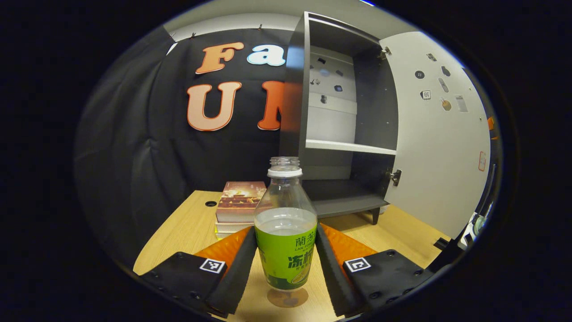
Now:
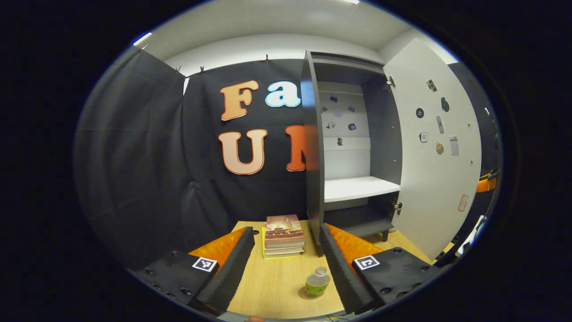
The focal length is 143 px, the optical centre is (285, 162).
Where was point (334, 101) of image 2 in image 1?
[322, 62]
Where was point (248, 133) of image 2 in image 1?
[220, 85]
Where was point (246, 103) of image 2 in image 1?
[226, 59]
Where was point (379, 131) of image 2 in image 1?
[369, 95]
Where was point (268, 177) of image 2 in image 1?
[235, 135]
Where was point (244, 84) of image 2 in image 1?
[229, 45]
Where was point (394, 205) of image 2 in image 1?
[388, 174]
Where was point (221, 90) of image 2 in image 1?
[204, 49]
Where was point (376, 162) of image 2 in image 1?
[364, 127]
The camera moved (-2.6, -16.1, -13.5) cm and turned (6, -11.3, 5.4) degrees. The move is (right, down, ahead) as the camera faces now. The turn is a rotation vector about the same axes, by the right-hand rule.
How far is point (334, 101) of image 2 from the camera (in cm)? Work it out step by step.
In image 1: (322, 62)
Lens distortion: too large to triangulate
Depth: about 70.3 cm
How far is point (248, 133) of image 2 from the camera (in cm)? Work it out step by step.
In image 1: (220, 85)
Lens distortion: too large to triangulate
Depth: about 84.8 cm
